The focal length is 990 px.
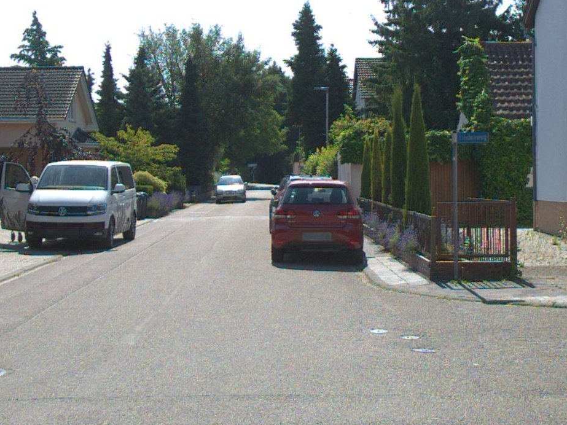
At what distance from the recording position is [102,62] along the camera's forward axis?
2399 inches

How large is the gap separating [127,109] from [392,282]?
48.0 m

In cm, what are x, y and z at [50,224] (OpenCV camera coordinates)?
(-516, 25, 2199)

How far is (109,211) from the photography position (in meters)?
22.4

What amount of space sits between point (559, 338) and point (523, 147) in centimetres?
2009

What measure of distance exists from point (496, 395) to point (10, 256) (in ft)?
50.8

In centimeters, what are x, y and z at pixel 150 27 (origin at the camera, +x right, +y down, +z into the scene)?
(-909, -1205, 6771)

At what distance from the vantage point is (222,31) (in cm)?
6672

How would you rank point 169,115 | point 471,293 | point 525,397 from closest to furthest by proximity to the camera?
point 525,397, point 471,293, point 169,115

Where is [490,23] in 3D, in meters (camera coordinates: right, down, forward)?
(11.47, -9.98, 54.59)

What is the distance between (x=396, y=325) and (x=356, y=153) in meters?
19.0

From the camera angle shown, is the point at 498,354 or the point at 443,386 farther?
the point at 498,354

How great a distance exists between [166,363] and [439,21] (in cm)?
5016

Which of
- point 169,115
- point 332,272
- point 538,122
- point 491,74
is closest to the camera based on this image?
point 332,272

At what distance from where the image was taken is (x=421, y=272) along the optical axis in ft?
52.4

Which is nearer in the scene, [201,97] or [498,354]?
[498,354]

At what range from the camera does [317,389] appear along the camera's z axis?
24.1 feet

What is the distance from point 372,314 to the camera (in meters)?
11.5

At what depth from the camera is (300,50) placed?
6973 centimetres

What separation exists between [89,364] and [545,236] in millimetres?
15582

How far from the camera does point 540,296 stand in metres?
13.2

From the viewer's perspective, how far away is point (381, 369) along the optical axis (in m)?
8.13
